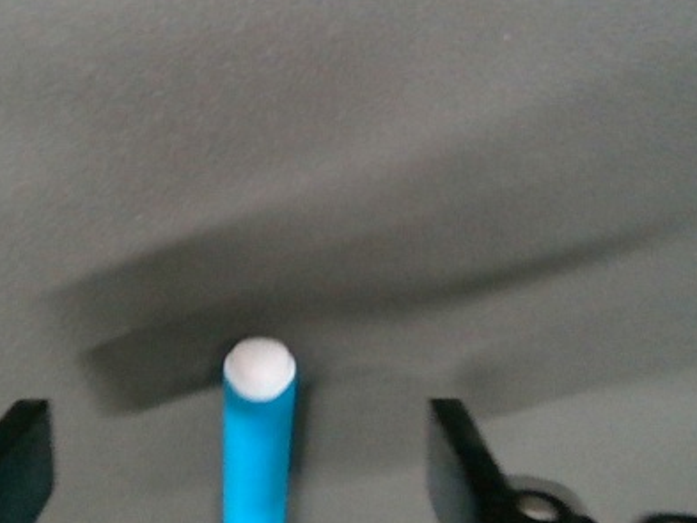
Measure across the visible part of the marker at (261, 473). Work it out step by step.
Actual size ≈ 1.4 cm
Endpoints: (224, 473), (288, 473)
Size in pixels = 288 - 224 = 64 px
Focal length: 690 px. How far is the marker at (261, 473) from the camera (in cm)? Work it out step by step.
Depth = focal length × actual size / size in pixels = 690 × 1.4 / 64 = 15.1 cm
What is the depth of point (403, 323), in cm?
14.3
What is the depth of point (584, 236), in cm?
13.2
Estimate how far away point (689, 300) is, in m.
0.14
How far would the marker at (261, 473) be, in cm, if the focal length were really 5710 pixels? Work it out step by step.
Depth = focal length × actual size / size in pixels = 5710 × 1.4 / 64 = 124.9 cm
